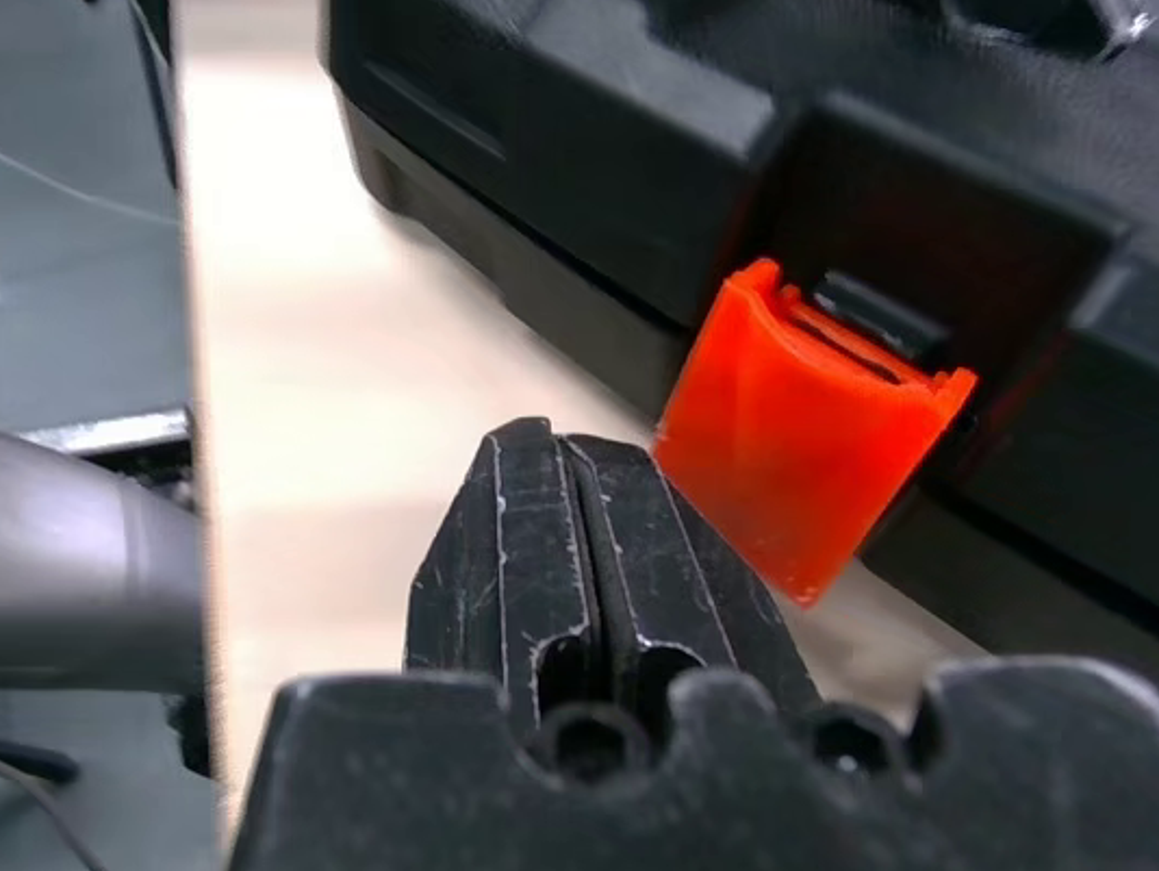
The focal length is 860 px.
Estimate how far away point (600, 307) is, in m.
0.14
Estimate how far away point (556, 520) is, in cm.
7.2
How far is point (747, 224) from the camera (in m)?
0.11
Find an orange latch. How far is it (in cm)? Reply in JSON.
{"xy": [806, 422], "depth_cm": 9.2}
